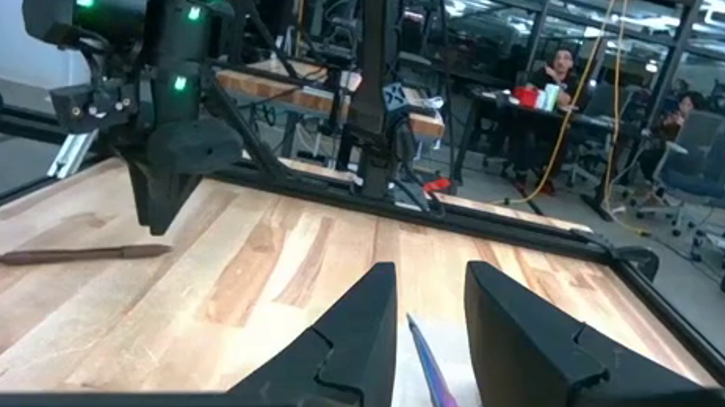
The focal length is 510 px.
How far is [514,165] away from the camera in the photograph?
4.195m

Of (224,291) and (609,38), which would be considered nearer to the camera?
(224,291)

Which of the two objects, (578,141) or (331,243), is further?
(578,141)

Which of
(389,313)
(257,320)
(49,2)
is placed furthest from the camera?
(257,320)

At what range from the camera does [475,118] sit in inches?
163.69

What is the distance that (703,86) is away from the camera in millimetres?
4065

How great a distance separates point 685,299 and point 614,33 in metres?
2.237

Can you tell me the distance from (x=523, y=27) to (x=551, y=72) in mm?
487

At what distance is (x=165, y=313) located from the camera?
412 millimetres

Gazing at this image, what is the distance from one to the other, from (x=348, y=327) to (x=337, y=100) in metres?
1.591

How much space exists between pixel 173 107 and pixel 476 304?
38.7 centimetres

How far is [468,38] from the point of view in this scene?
418.8 cm

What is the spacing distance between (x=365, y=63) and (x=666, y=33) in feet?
13.897

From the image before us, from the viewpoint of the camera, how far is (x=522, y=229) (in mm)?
755

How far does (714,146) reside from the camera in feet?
11.504

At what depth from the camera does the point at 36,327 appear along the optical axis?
0.368 m

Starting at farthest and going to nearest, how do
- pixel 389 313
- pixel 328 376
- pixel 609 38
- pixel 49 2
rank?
1. pixel 609 38
2. pixel 49 2
3. pixel 389 313
4. pixel 328 376

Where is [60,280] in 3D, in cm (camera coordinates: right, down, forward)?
(-24.3, 6.3, 42.5)

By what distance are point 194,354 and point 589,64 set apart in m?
4.216

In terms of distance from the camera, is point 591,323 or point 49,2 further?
point 591,323

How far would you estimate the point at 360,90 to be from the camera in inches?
26.08

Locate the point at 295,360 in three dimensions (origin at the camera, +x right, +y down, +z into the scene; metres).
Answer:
(-0.008, 0.020, 0.066)

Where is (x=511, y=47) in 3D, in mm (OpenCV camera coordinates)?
(1233, -1288, 4142)
